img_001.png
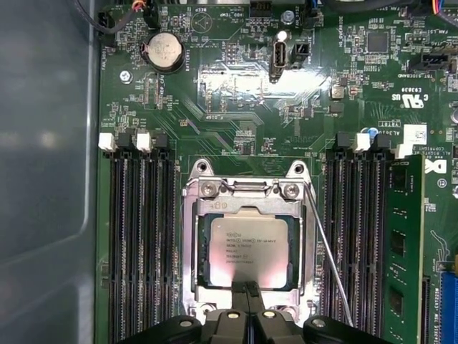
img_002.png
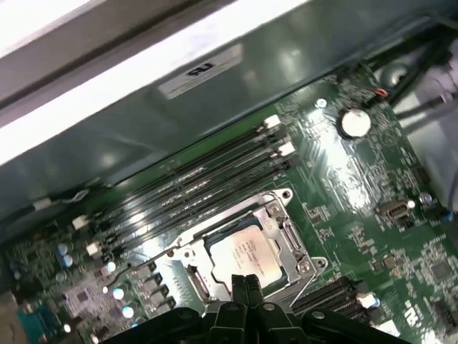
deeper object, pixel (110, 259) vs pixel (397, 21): pixel (110, 259)
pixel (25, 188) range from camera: 12.5 centimetres
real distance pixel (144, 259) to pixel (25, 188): 10.4 centimetres
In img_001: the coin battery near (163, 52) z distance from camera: 16.0 centimetres
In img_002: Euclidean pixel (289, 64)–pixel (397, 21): 7.7 centimetres
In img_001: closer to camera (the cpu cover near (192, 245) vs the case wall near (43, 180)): the case wall
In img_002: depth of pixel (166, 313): 10.5 centimetres
